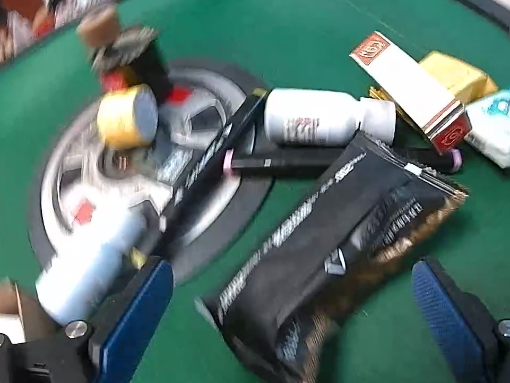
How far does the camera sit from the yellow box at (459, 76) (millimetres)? 206mm
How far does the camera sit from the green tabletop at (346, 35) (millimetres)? 303mm
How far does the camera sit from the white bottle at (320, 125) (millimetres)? 195mm
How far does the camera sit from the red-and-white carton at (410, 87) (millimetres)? 183mm
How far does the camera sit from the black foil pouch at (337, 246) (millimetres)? 140mm
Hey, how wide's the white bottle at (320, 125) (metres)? 0.04m
